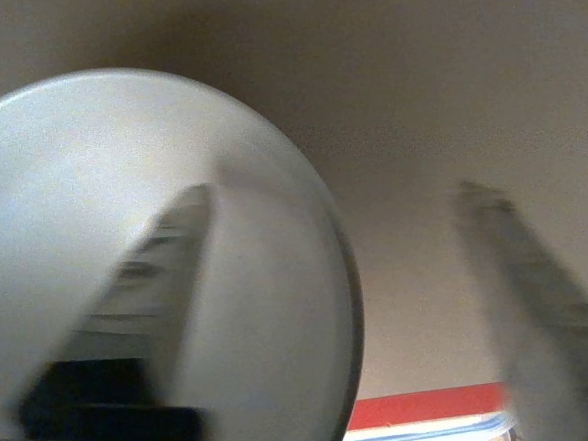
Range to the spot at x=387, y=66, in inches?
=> Roughly 6.6 in from the viewpoint.
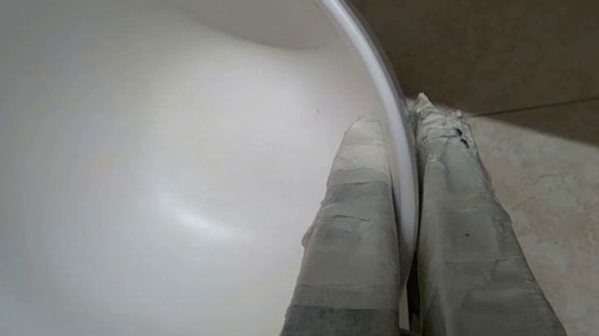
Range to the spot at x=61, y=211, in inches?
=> Roughly 5.4 in from the viewpoint.
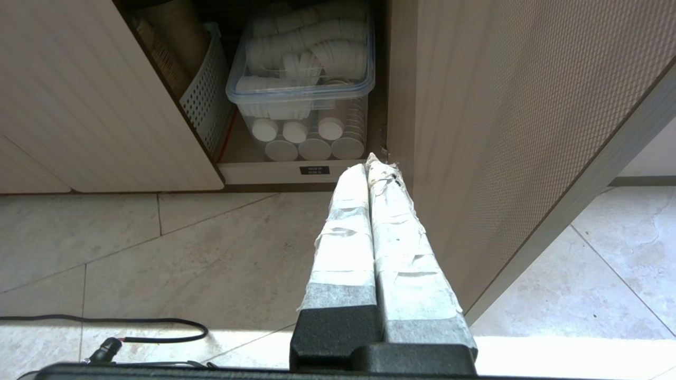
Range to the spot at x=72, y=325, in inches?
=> Roughly 29.4 in from the viewpoint.
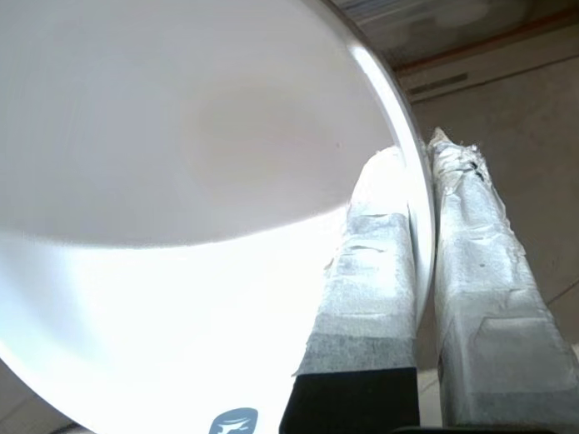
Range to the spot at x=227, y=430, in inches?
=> Roughly 4.7 in from the viewpoint.
